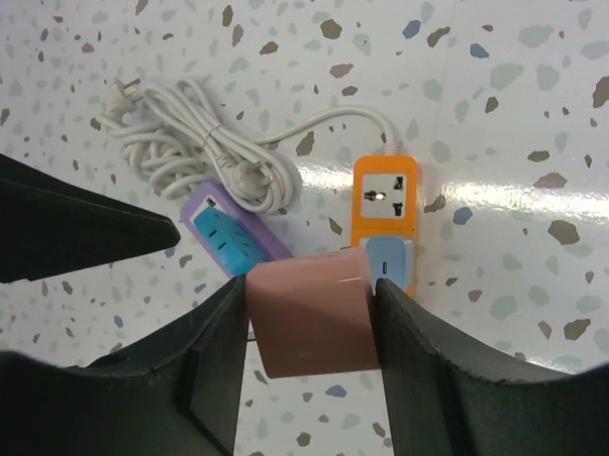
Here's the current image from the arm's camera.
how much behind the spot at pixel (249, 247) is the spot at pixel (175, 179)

around 2.9 inches

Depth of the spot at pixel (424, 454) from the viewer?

around 3.0 inches

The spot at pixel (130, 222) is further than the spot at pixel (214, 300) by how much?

around 1.3 inches

